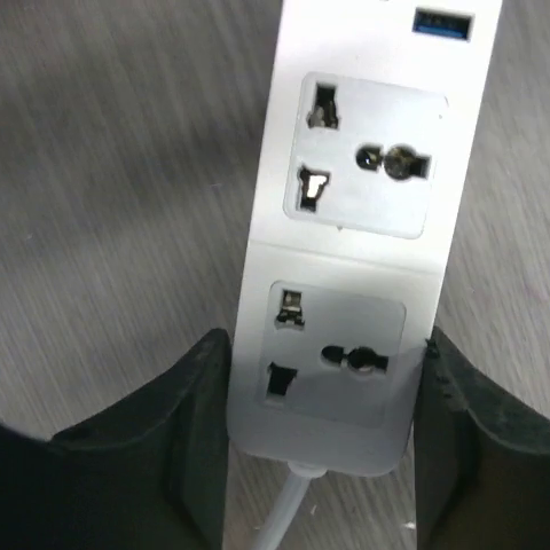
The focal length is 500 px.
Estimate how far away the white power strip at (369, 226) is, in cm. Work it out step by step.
True size ≈ 4.4 cm
Endpoints: (253, 205), (451, 242)
Size in pixels = √((451 - 253)² + (242 - 205)²) = 201 px
Depth = focal length · true size / size in pixels = 500 · 4.4 / 201 = 10.9 cm
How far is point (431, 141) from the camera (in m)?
0.104
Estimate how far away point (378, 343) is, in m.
0.113
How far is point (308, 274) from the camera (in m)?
0.111
